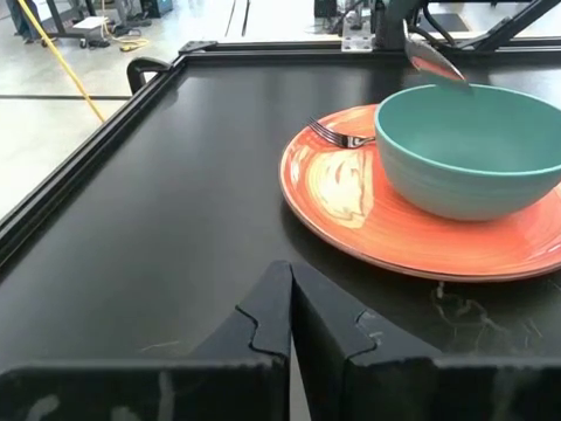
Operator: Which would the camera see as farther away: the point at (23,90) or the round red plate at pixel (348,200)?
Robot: The point at (23,90).
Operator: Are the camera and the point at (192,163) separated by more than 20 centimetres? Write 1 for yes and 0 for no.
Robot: 1
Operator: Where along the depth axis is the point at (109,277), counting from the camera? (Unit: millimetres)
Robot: 301 millimetres.
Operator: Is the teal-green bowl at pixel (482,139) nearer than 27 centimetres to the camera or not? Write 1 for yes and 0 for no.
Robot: 0
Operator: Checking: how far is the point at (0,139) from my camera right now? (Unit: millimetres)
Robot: 2155 millimetres.
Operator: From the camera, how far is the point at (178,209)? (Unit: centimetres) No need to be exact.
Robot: 36 centimetres.
